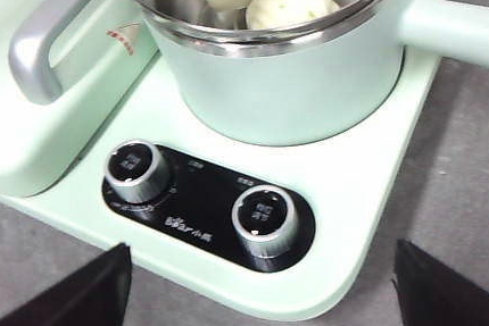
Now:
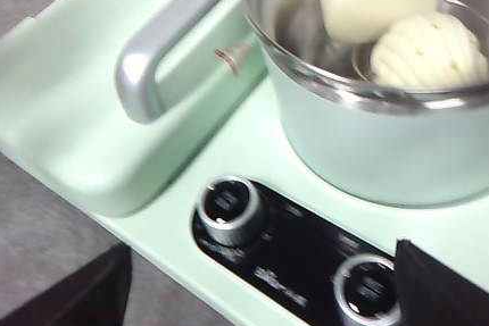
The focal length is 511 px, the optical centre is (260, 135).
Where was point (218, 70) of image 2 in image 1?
[113, 49]
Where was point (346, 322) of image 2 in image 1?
[246, 245]
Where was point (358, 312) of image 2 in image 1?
[255, 234]
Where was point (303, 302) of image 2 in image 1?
[208, 238]
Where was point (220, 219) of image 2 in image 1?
[126, 180]
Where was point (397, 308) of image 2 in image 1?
[286, 224]
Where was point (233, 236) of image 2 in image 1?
[141, 194]
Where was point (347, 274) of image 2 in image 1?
[240, 204]
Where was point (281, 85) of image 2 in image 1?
[170, 52]
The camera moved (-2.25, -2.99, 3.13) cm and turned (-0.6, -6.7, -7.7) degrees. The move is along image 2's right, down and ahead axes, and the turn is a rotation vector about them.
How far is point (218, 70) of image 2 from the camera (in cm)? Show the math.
Same point in image 1: (113, 49)
Lens distortion: small
Corrected for the turn = (113, 49) rotated by (0.6, 6.7, 7.7) degrees = (188, 31)
Shift in y = 31 - 70 = -39 px
Pixels from centre = 31 - 135 = -104 px
Depth = (focal length * move down - pixels from centre * move ahead) / shift = (511 * (-2.99) - (-104) * 3.13) / (-39) = (-1527.89 - (-325.52)) / (-39) = -1202.37 / (-39) = 30.8 cm
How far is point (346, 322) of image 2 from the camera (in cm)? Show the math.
Same point in image 1: (246, 245)
Lens distortion: small
Corrected for the turn = (246, 245) rotated by (0.6, 6.7, 7.7) degrees = (291, 241)
Shift in y = 241 - 322 = -81 px
Pixels from centre = 241 - 135 = 106 px
Depth = (focal length * move down - pixels from centre * move ahead) / shift = (511 * (-2.99) - 106 * 3.13) / (-81) = (-1527.89 - 331.78) / (-81) = -1859.67 / (-81) = 23.0 cm
